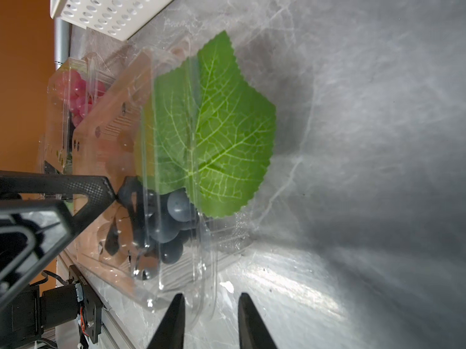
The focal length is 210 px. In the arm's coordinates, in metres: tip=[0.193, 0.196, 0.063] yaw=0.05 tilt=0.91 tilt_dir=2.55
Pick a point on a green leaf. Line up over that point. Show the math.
Green leaf: at (211, 131)
Where the gripper would land: (276, 273)
Offset right in the picture ≈ 0.004 m
Offset up in the picture ≈ 0.072 m
Picture right, in the arm's axes = (cos(yaw), sin(yaw)) = (cos(0.05), sin(0.05)) = (0.999, 0.050)
Picture up, in the arm's axes = (-sin(yaw), cos(yaw)) = (-0.050, 0.999)
Move = offset right × picture right + offset up × picture up = 0.004 × (0.999, 0.050) + 0.072 × (-0.050, 0.999) = (0.000, 0.072) m
New position = tip + move = (0.193, 0.196) + (0.000, 0.072) = (0.193, 0.268) m
Distance to move = √(0.000² + 0.072²) = 0.072 m
Already lined up (within 0.02 m)? 0.072 ≥ 0.02, so no
